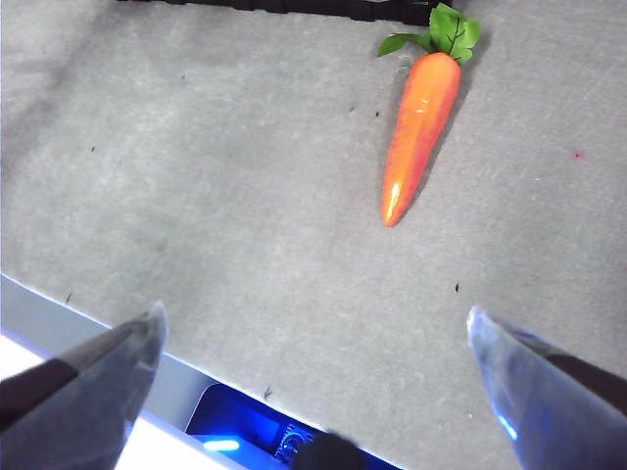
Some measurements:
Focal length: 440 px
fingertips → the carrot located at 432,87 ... 0.26 m
